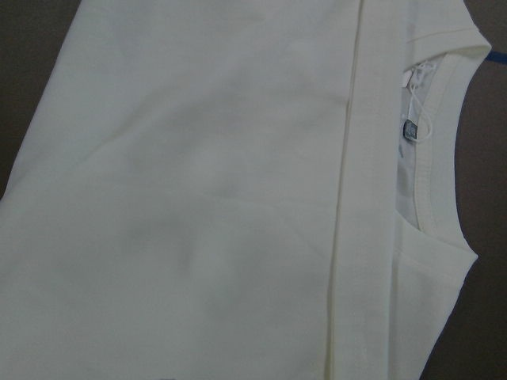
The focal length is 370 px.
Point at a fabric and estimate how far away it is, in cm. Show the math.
Location: (203, 226)
Edges: (6, 190), (453, 190)
Size in the image = 453 - 6 = 447 px
Physical size: about 32.3 cm
Distance = focal length * physical size / size in the image = 370 * 32.3 / 447 = 26.7 cm
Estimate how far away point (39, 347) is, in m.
0.232
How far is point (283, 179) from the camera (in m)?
0.266
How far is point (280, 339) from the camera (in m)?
0.232
